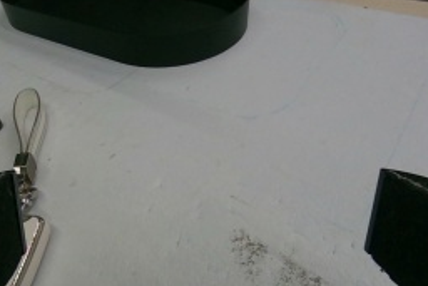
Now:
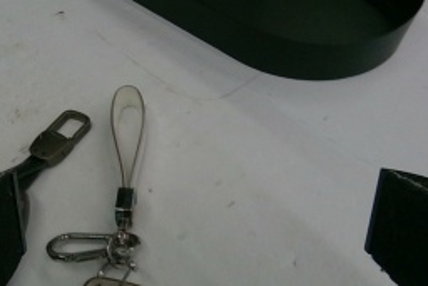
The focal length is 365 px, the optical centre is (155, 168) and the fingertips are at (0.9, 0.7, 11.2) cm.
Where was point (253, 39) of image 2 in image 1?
[126, 42]
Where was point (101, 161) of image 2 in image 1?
[9, 147]
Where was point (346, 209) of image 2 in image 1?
[201, 143]
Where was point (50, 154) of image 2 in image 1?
out of view
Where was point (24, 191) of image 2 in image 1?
out of view
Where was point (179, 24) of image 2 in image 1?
[77, 46]
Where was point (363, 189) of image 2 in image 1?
[215, 128]
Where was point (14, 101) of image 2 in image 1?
out of view
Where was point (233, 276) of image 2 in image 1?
[112, 202]
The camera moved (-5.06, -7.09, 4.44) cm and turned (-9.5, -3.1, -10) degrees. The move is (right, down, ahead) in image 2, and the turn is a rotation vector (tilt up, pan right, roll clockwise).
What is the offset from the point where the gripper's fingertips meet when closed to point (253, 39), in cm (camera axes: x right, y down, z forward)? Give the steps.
Match in image 1: (126, 42)
Lens distortion: small
Corrected for the turn = (126, 42) rotated by (9.5, 3.1, 10) degrees = (174, -32)
Parallax in x = 174 − 253 = -79 px
Pixels from centre = 174 − 155 = 19 px
Depth = (focal length × move right − pixels from centre × move ahead) / parallax = (365 × (-5.06) − 19 × 4.44) / (-79) = (-1846.9 − 84.36) / (-79) = -1931.26 / (-79) = 24.4 cm
Right of the camera = (x − centre x) × depth / focal length = (253 − 155) × 24.4 / 365 = 6.6 cm
Down from the camera = (y − centre y) × depth / focal length = (39 − 168) × 24.4 / 365 = -8.6 cm
Offset = (right, down, depth) − fingertips = (6.6, -8.6, 24.4) − (0.9, 0.7, 11.2) = (5.7, -9.3, 13.2) cm
Is that point where the fingertips would close? no
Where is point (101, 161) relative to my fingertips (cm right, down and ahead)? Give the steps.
Match in image 1: (9, 147)
Lens distortion: small
Corrected for the turn = (9, 147) rotated by (9.5, 3.1, 10) degrees = (39, 63)
Parallax in y = 63 − 161 = -98 px
Pixels from centre = 63 − 168 = -105 px
Depth = (focal length × move down − pixels from centre × move ahead) / parallax = (365 × (-7.09) − (-105) × 4.44) / (-98) = (-2587.85 − (-466.2)) / (-98) = -2121.65 / (-98) = 21.6 cm
Right of the camera = (x − centre x) × depth / focal length = (101 − 155) × 21.6 / 365 = -3.2 cm
Down from the camera = (y − centre y) × depth / focal length = (161 − 168) × 21.6 / 365 = -0.4 cm
Offset = (right, down, depth) − fingertips = (-3.2, -0.4, 21.6) − (0.9, 0.7, 11.2) = (-4.1, -1.1, 10.4) cm
Is that point where the fingertips would close? no
